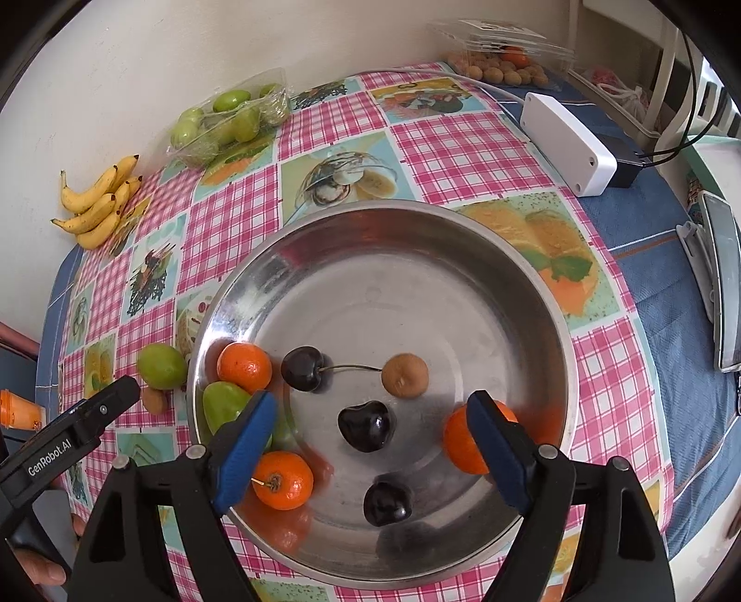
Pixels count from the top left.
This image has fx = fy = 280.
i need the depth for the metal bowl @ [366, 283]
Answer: 19.6 cm.
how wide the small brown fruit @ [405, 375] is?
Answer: 2.6 cm.
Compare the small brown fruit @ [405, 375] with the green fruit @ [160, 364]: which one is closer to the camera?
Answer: The small brown fruit.
